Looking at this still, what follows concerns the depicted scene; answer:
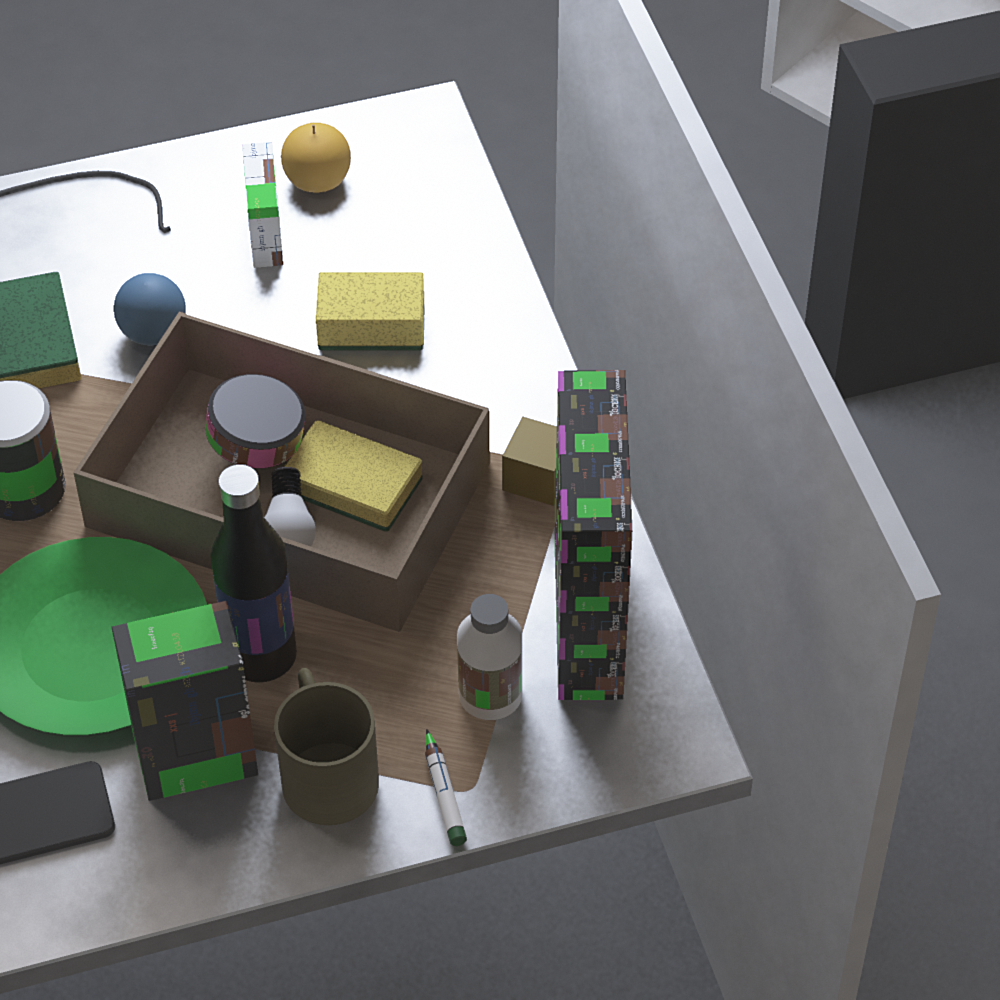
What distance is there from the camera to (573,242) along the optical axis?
2.822 metres

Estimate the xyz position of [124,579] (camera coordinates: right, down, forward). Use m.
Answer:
(-0.321, 0.068, 2.265)

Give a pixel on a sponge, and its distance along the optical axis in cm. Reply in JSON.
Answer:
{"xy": [355, 475], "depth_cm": 230.7}

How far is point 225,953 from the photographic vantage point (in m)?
3.004

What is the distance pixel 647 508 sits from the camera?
277.5 cm

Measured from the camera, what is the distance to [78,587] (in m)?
2.264

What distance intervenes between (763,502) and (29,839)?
703 millimetres

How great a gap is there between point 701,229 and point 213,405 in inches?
17.89

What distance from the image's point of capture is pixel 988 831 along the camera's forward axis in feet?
10.169

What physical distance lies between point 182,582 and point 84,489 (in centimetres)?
11.7

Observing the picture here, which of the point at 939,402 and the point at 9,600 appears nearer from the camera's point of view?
the point at 9,600

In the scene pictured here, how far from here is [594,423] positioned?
2.084m

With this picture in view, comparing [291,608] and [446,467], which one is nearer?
[291,608]

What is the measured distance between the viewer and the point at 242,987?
9.769 ft

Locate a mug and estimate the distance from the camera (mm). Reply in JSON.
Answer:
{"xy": [326, 751], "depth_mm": 2160}

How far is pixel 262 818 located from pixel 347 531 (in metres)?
0.294

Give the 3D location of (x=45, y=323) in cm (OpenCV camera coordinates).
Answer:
(-41.5, -16.1, 242.0)

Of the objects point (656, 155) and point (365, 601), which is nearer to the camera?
point (365, 601)

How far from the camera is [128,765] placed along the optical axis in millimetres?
2158
